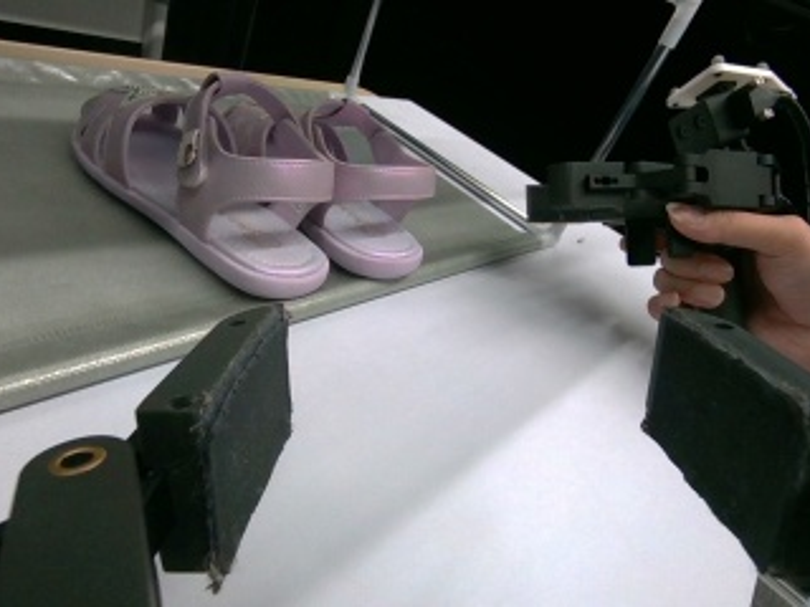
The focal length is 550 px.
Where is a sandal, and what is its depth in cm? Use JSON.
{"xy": [224, 178], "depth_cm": 22.1}
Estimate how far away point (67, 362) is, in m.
0.18
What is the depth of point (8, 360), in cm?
17.5
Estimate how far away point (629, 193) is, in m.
0.29
